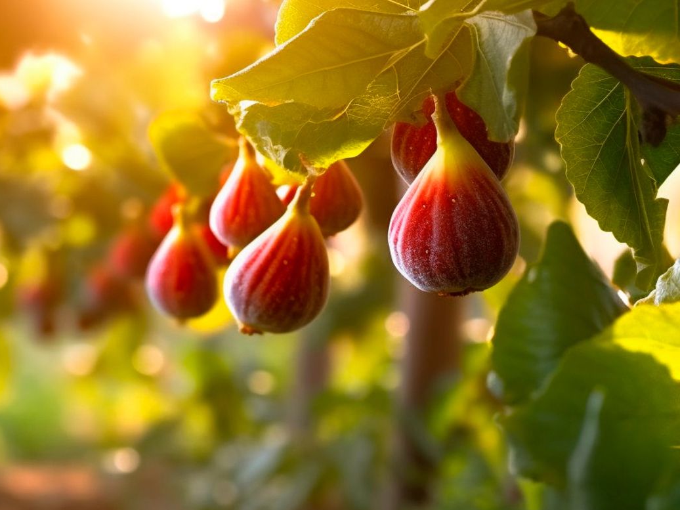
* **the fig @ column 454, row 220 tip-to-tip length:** 70 millimetres.
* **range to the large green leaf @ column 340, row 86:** 481 millimetres.
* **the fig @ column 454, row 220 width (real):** 45 millimetres.
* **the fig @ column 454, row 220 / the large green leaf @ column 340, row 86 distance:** 64 millimetres.
